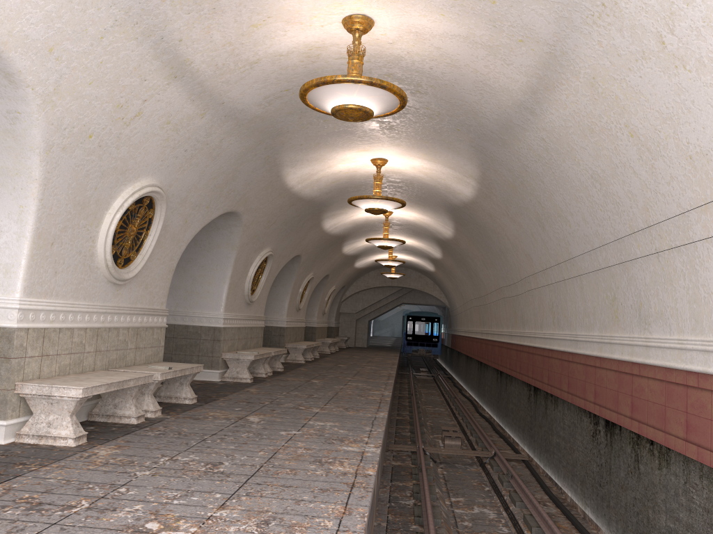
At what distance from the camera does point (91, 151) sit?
5.64 meters

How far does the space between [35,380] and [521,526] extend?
5.44 meters

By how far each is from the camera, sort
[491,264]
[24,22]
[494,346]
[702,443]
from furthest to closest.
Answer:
[494,346] > [491,264] > [702,443] > [24,22]

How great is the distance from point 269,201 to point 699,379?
24.9 feet

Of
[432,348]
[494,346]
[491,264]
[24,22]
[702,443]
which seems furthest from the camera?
[432,348]

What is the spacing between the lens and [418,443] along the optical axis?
10850mm

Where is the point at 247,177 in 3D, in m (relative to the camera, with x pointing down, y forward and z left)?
(-1.33, 9.16, 1.62)

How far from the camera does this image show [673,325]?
5.23 meters

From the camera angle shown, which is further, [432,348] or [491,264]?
[432,348]

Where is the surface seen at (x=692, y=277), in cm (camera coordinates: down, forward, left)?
(8, 483, -263)

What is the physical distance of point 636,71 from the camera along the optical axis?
14.4ft

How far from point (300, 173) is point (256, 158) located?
1729 millimetres

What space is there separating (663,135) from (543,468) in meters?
7.03

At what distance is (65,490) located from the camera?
398 cm

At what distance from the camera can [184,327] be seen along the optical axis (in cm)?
1128

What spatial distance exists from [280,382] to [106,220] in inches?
236

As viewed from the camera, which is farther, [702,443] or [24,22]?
[702,443]

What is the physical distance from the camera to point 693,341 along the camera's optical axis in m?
4.84

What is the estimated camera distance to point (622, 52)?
4.39 meters

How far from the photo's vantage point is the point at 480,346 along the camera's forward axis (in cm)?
1840

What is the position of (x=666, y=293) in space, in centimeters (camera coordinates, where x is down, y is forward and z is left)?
(23, 535, -268)

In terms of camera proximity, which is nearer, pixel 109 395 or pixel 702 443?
pixel 702 443

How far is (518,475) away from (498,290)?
5.76 meters
